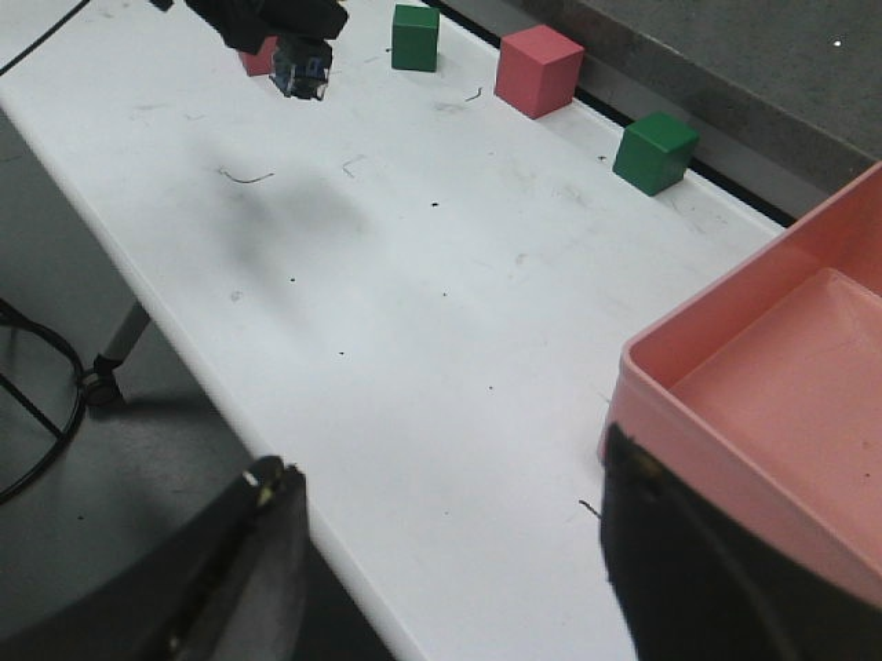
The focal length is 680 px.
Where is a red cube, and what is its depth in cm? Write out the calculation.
Pixel: (538, 72)
Edges: (499, 62), (577, 81)
Size in the image = √((577 - 499)² + (81 - 62)²) = 80 px
Physical size ≈ 8.2 cm
Distance from the camera = focal length × physical size / size in the image = 680 × 8.2 / 80 = 69.7 cm
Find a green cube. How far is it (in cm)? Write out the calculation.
Pixel: (656, 148)
Edges: (637, 187), (671, 118)
Size in the image = √((671 - 637)² + (187 - 118)²) = 77 px
Physical size ≈ 6.7 cm
Distance from the camera = focal length × physical size / size in the image = 680 × 6.7 / 77 = 59.2 cm
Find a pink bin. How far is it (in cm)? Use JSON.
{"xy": [749, 391], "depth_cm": 48.1}
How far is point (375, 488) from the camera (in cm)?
41.8
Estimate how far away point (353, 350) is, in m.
0.49
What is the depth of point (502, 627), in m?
0.37
